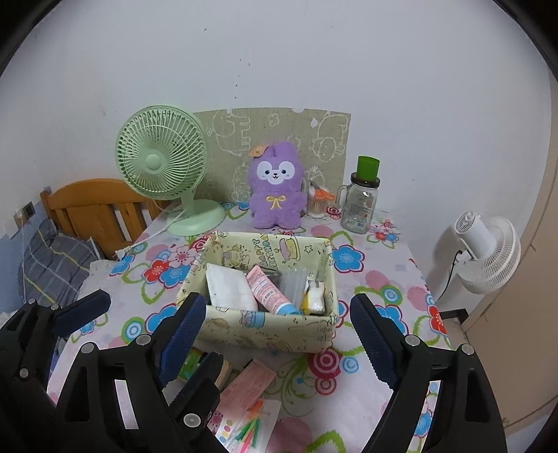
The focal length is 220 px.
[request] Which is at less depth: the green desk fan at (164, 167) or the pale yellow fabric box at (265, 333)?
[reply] the pale yellow fabric box
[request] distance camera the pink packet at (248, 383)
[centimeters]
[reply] roughly 23.3 cm
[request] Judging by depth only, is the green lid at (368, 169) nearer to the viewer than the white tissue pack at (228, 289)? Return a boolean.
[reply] false
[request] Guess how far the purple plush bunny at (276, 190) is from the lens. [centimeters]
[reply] roughly 50.1 cm
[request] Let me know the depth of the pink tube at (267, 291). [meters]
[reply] roughly 0.302 m
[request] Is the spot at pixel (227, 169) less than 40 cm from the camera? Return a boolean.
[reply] false
